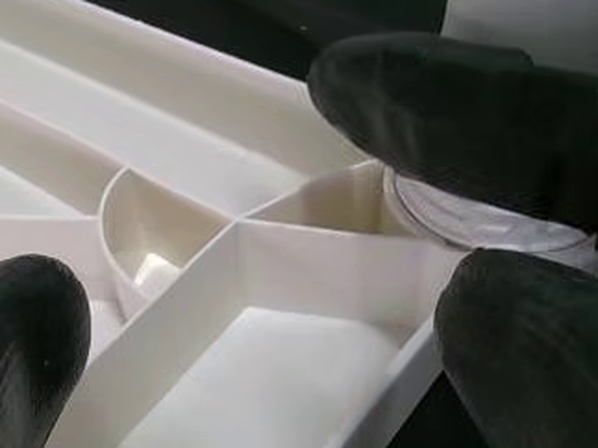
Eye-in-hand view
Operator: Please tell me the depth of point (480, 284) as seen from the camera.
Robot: 9.5 cm
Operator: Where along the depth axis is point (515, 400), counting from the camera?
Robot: 8.4 cm
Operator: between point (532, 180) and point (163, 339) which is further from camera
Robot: point (163, 339)
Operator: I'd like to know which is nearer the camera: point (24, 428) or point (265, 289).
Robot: point (24, 428)
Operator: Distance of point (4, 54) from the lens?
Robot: 27.5 cm
